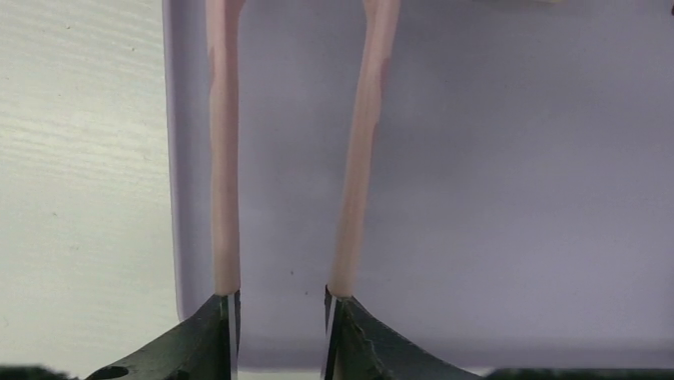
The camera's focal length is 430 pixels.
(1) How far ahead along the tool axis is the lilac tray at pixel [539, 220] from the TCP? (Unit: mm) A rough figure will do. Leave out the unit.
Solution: 44
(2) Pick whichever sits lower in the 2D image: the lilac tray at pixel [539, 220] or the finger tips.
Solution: the finger tips
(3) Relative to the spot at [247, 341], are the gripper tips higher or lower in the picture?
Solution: higher
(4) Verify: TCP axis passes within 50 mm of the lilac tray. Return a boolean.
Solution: false
